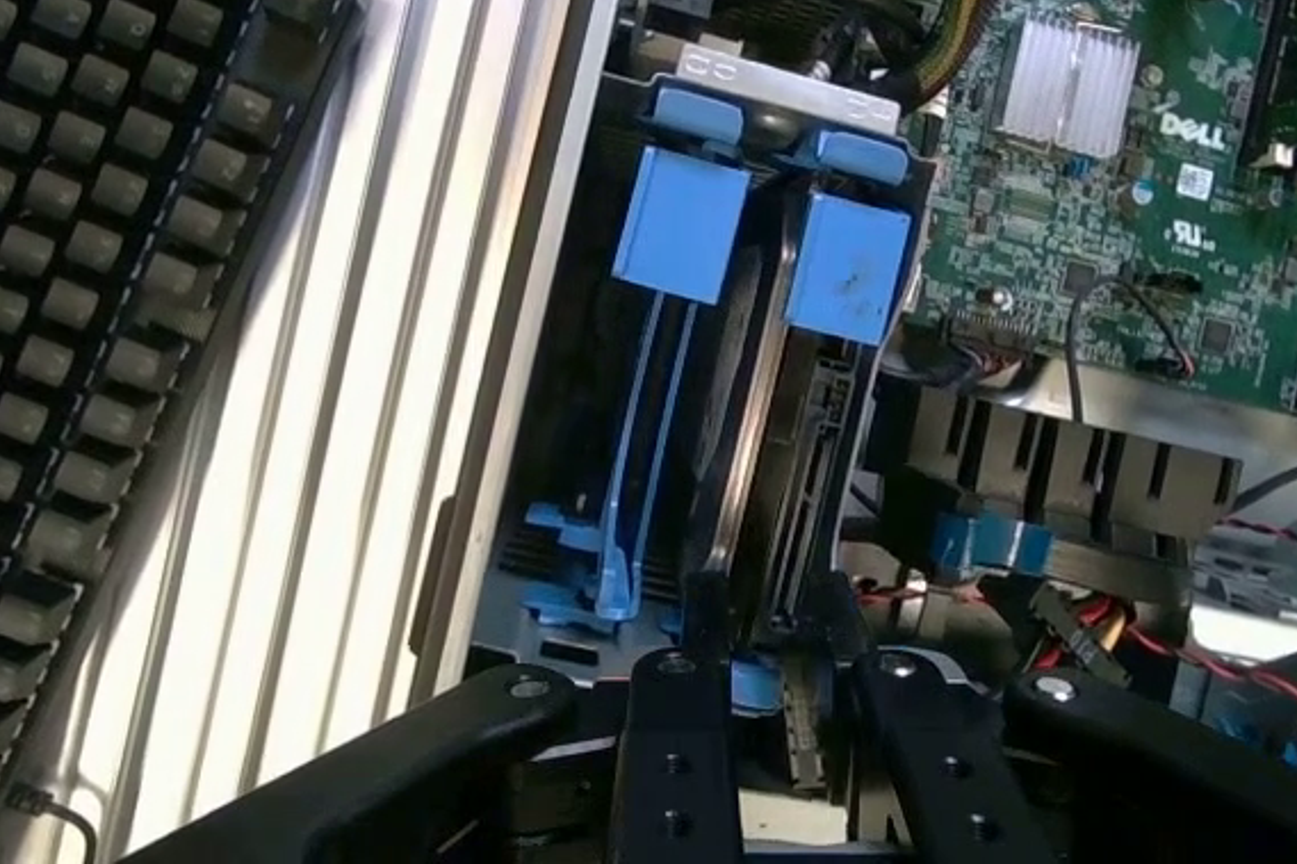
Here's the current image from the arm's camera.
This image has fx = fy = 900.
<question>will need to grip the silver heatsink located at [1070, 76], how wide is it
(Unit: cm)</question>
<answer>about 4.7 centimeters</answer>
<question>What is the distance between the camera and the dark keyboard (cm)?</question>
<answer>about 27.6 centimeters</answer>
<question>camera to the silver heatsink located at [1070, 76] distance pls
(Unit: cm)</question>
<answer>about 31.6 centimeters</answer>
